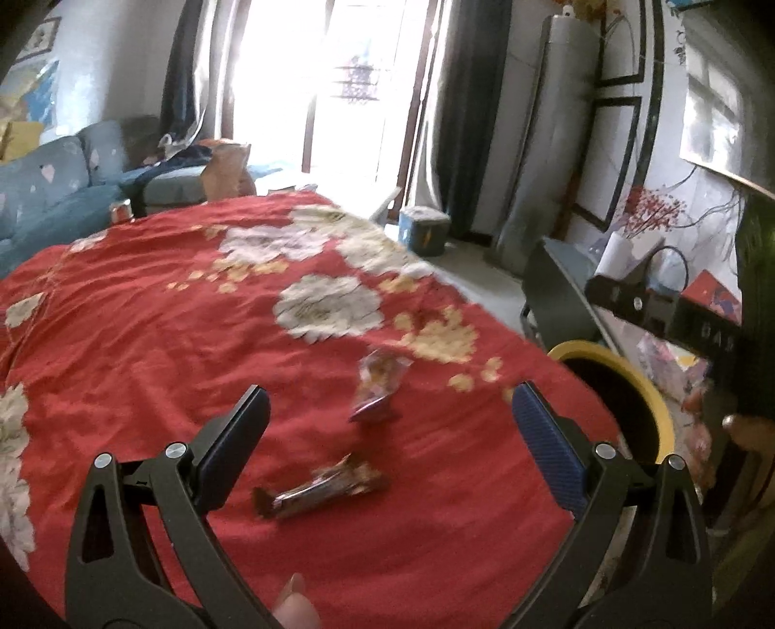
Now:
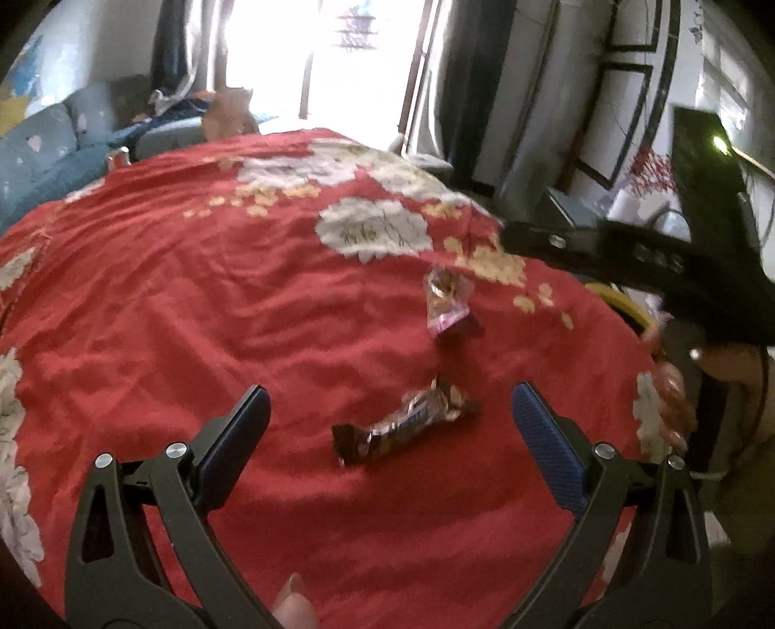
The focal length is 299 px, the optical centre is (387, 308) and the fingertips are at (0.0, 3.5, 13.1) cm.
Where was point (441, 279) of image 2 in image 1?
[374, 361]
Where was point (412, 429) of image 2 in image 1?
[315, 498]
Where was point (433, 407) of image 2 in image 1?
[337, 482]
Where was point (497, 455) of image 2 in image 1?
[403, 524]
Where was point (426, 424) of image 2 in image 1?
[328, 496]
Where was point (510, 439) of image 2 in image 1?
[418, 513]
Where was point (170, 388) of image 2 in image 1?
[142, 440]
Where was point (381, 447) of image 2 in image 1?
[290, 508]
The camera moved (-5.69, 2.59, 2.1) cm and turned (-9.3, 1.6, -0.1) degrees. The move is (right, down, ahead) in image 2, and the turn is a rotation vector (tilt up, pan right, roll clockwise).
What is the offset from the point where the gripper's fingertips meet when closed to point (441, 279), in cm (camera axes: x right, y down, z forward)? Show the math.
Match in image 1: (374, 361)
Lens distortion: small
Without the rotation = (374, 361) rotated by (9.3, -1.6, 0.1) degrees = (366, 312)
Parallax in x = 366 - 441 = -75 px
Pixels from centre = 366 - 387 = -21 px
Depth = (focal length * move right - pixels from centre * move ahead) / parallax = (299 * (-5.69) - (-21) * 2.1) / (-75) = (-1701.31 - (-44.1)) / (-75) = -1657.21 / (-75) = 22.1 cm
Right of the camera = (x - centre x) * depth / focal length = (441 - 387) * 22.1 / 299 = 4.0 cm
Down from the camera = (y - centre y) * depth / focal length = (279 - 308) * 22.1 / 299 = -2.1 cm
From the fingertips = (right, down, depth) - fingertips = (4.0, -2.1, 22.1) - (0.0, 3.5, 13.1) = (4.0, -5.6, 9.0) cm
Would the fingertips close on that exact spot? no
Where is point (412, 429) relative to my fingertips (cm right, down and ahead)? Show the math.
Match in image 1: (315, 498)
Lens distortion: too large to triangulate
Depth by eye ≈ 13.5 cm
Right of the camera ≈ 1.2 cm
Down from the camera ≈ 5.8 cm
From the fingertips = (right, down, depth) - fingertips = (1.2, 5.8, 13.5) - (0.0, 3.5, 13.1) = (1.2, 2.3, 0.4) cm
Would the fingertips close on that exact spot? no
